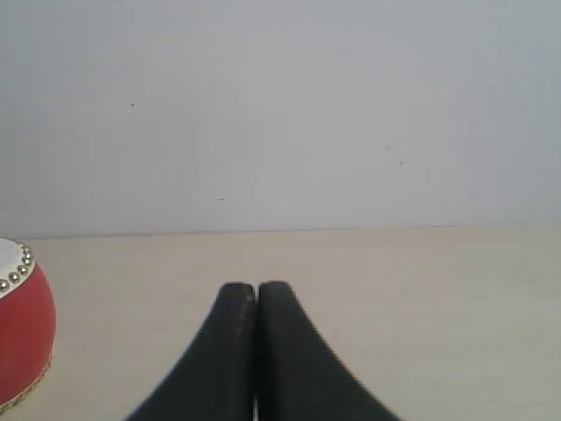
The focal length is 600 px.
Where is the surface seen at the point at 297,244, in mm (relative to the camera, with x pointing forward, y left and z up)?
(680, -19, -38)

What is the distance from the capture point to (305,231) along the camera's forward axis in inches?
27.87

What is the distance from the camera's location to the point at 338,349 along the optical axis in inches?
19.83

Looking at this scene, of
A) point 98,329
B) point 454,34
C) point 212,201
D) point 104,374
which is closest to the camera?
point 104,374

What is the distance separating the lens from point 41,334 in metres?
0.46

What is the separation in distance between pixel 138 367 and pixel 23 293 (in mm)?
112

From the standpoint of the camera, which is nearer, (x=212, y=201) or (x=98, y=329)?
(x=98, y=329)

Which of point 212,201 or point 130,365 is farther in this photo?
point 212,201

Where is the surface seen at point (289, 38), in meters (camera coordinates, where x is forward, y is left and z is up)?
(0.617, -0.009, 0.178)

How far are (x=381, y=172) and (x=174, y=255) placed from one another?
0.25 m

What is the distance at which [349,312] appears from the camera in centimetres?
55.1

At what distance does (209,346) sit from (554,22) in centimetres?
61.6

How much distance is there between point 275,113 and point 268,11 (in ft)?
0.36

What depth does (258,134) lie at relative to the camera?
0.67m

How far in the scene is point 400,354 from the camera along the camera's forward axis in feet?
1.62

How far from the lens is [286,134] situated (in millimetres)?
665

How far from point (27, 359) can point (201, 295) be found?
184mm

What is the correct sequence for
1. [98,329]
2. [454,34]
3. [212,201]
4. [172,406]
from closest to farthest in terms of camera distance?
[172,406], [98,329], [454,34], [212,201]

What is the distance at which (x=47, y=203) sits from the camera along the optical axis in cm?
71.9

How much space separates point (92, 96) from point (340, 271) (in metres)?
0.33

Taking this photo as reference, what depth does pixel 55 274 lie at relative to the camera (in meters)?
0.65

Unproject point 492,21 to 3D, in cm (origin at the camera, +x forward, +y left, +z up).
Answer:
(60.3, -21.1, 18.8)

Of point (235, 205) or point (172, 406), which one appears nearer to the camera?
point (172, 406)
